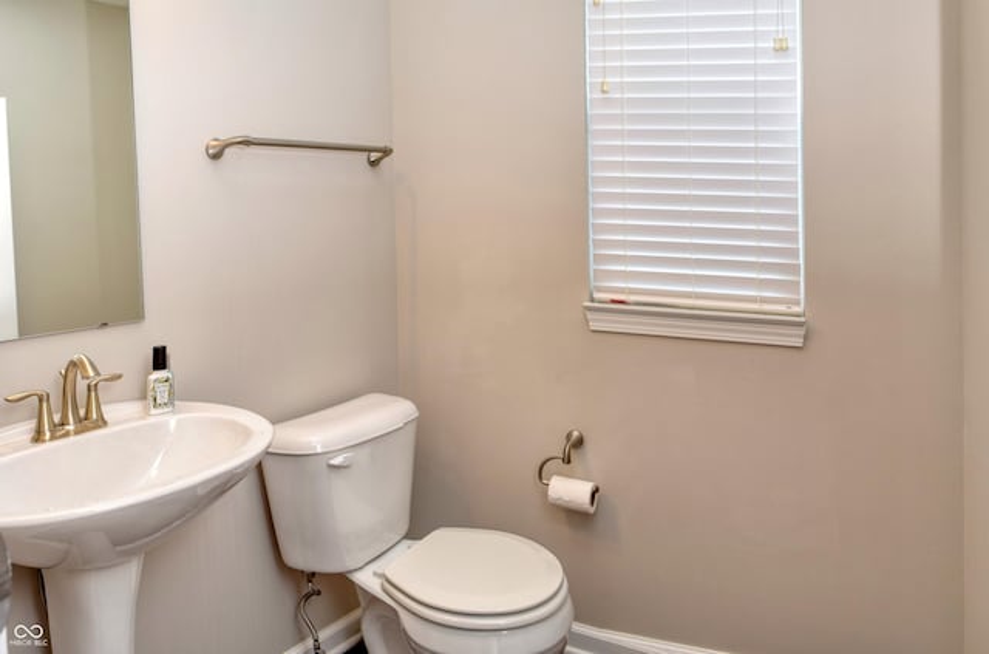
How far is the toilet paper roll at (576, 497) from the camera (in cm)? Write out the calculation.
Edges: (546, 488), (597, 499)
Real size ≈ 13.7 cm
Size in the image = √((597 - 546)² + (499 - 488)²) = 52 px
Focal length ≈ 840 px
Depth = focal length × real size / size in the image = 840 × 13.7 / 52 = 221.3 cm
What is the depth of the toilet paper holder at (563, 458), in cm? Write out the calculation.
Edges: (583, 433), (538, 481)
Real size ≈ 18.1 cm
Size in the image = √((583 - 538)² + (481 - 433)²) = 66 px
Depth = focal length × real size / size in the image = 840 × 18.1 / 66 = 230.4 cm
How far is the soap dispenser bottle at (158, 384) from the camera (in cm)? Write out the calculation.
Edges: (158, 345), (161, 414)
Real size ≈ 14.7 cm
Size in the image = √((161 - 158)² + (414 - 345)²) = 69 px
Depth = focal length × real size / size in the image = 840 × 14.7 / 69 = 179.0 cm
